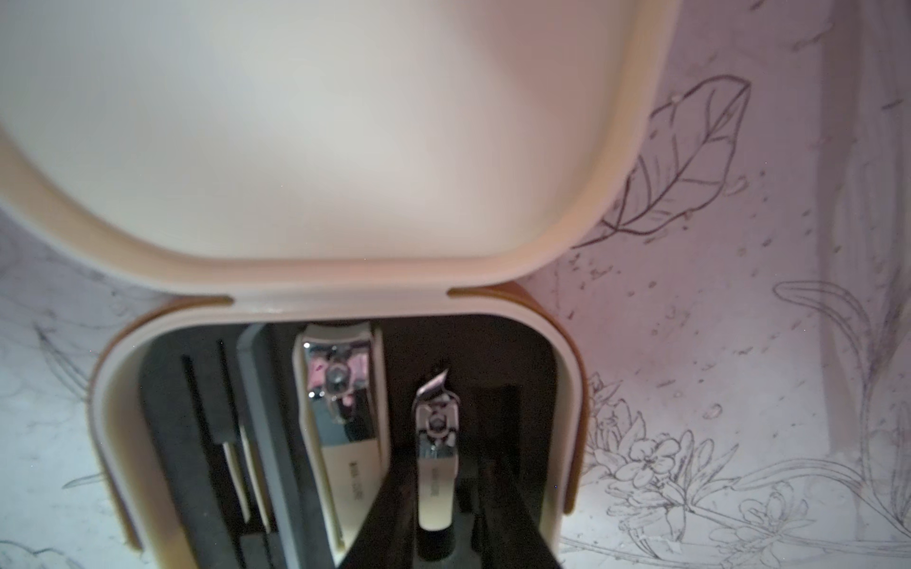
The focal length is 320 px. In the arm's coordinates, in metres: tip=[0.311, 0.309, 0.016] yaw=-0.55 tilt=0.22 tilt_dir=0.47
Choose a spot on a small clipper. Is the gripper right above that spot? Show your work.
Small clipper: pixel (436, 434)
Where the gripper would land: (450, 460)
Error right in the picture ≈ -0.005 m
Error up in the picture ≈ 0.017 m
Picture right, in the arm's axes = (cos(yaw), sin(yaw)) = (cos(-0.55), sin(-0.55)) = (0.853, -0.523)
Picture up, in the arm's axes = (-sin(yaw), cos(yaw)) = (0.523, 0.853)
Move = error right · picture right + error up · picture up = -0.005 · (0.853, -0.523) + 0.017 · (0.523, 0.853) = (0.005, 0.017) m
New position = tip + move = (0.311, 0.309) + (0.005, 0.017) = (0.316, 0.326) m
Distance to move = √(0.005² + 0.017²) = 0.018 m
Lined up (within 0.02 m)? 0.018 < 0.02, so yes
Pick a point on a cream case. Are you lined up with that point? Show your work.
Cream case: pixel (106, 418)
Where the gripper would land: (450, 460)
Error right in the picture ≈ -0.073 m
Error up in the picture ≈ 0.031 m
Picture right, in the arm's axes = (cos(yaw), sin(yaw)) = (cos(-0.55), sin(-0.55)) = (0.853, -0.523)
Picture up, in the arm's axes = (-sin(yaw), cos(yaw)) = (0.523, 0.853)
Move = error right · picture right + error up · picture up = -0.073 · (0.853, -0.523) + 0.031 · (0.523, 0.853) = (-0.046, 0.065) m
New position = tip + move = (0.311, 0.309) + (-0.046, 0.065) = (0.265, 0.374) m
Distance to move = √((-0.046)² + 0.065²) = 0.080 m
Lined up (within 0.02 m)? 0.080 ≥ 0.02, so no
